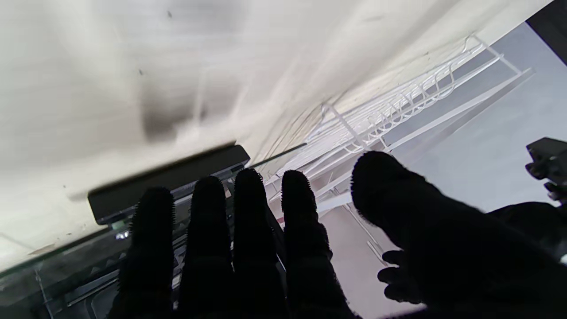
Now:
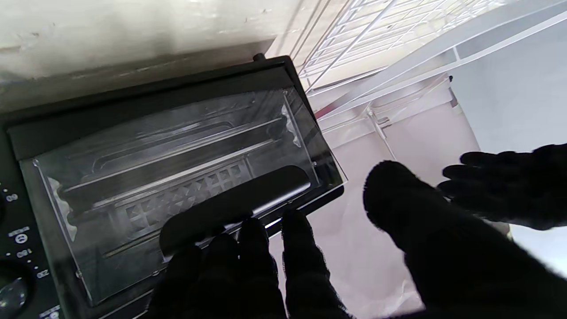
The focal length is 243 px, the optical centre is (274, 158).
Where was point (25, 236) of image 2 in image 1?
out of view
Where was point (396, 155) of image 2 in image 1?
[364, 224]
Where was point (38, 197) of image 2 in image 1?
out of view
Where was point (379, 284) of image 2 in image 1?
out of view
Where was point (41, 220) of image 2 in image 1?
out of view
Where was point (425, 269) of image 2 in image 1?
on the gripper
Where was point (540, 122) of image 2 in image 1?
[472, 175]
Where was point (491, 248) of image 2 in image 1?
on the gripper
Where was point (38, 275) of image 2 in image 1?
out of view
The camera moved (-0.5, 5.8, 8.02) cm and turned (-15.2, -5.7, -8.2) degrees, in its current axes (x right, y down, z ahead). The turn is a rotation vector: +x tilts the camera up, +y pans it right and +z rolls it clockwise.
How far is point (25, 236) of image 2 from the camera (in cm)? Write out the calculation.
Same point in image 1: out of view, so can't triangulate
Depth by eye ≈ 15.9 cm
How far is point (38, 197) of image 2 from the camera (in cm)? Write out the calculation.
Same point in image 1: out of view, so can't triangulate
Depth by eye ≈ 16.9 cm
